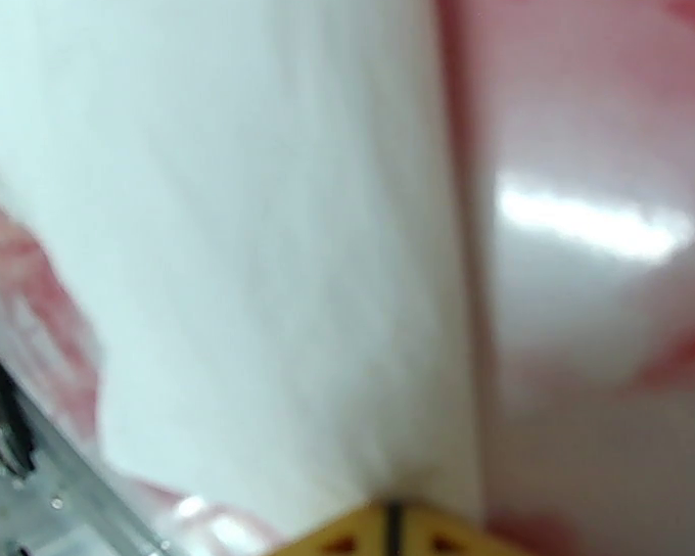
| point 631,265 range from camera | 2.4 inches |
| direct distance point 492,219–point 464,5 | 0.9 inches |
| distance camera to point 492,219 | 2.7 inches |
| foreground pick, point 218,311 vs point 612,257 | point 612,257 |
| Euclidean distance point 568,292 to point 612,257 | 0.3 inches |
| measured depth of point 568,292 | 2.6 inches |
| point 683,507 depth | 2.6 inches |
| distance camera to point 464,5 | 2.4 inches |
